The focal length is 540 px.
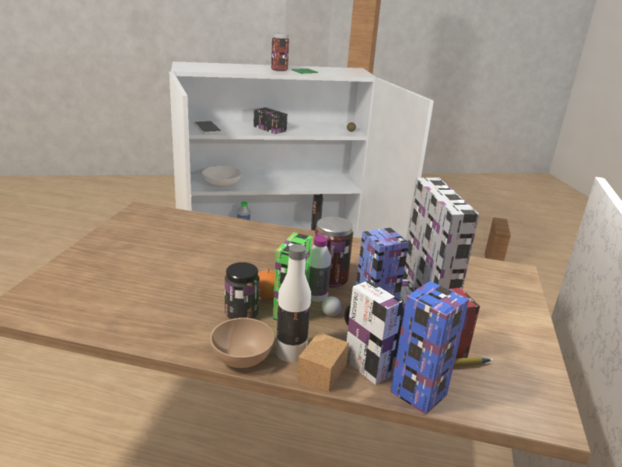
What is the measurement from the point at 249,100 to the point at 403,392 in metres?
1.593

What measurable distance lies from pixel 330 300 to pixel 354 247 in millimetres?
346

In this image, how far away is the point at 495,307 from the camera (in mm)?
1253

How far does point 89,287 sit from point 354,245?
67.9cm

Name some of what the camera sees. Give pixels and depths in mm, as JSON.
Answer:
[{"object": "box", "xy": [323, 361], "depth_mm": 958}, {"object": "bottle", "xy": [319, 269], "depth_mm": 1188}, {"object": "marker", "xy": [470, 361], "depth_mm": 1050}]

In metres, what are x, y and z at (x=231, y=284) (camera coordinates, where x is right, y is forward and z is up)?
(-0.161, 1.097, -0.103)

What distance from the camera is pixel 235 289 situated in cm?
109.6

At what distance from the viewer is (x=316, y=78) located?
2.056 metres

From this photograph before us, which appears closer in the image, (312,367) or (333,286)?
(312,367)

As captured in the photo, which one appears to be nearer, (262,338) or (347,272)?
(262,338)

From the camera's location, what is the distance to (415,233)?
1.242 metres

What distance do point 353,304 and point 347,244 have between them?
27.5 centimetres

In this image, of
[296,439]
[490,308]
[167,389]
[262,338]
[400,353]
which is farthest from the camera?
[167,389]

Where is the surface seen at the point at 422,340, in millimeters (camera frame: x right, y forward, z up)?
(183, 889, -176)

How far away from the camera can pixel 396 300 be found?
3.087 ft

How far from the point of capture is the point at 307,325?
1.016 metres

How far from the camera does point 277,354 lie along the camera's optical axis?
3.420 ft

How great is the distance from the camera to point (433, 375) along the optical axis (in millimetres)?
894
